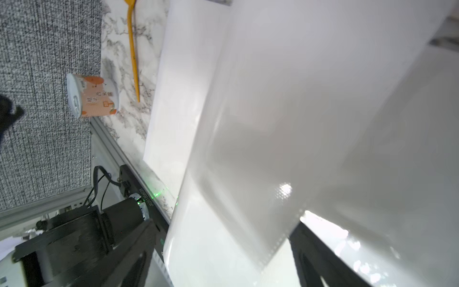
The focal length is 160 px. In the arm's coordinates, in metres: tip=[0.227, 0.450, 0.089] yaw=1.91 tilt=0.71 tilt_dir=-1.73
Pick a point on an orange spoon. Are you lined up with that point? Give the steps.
Orange spoon: at (131, 41)
Going straight down, the gripper lands at: (264, 192)
Offset right in the image ≈ -0.228 m
Offset up in the image ≈ 0.168 m
Image right, in the arm's axes = (cos(yaw), sin(yaw)) = (cos(1.91), sin(1.91)) = (-0.333, 0.943)
Image up, in the arm's axes = (-sin(yaw), cos(yaw)) = (-0.943, -0.333)
Move = offset right * image right + offset up * image up = -0.228 * (-0.333, 0.943) + 0.168 * (-0.943, -0.333) = (-0.083, -0.271) m
New position = tip + move = (0.227, 0.450) + (-0.083, -0.271) = (0.144, 0.179) m
Length of the move = sqrt((-0.083)^2 + (-0.271)^2) = 0.283 m
Lined up (within 0.02 m)? 0.283 >= 0.02, so no
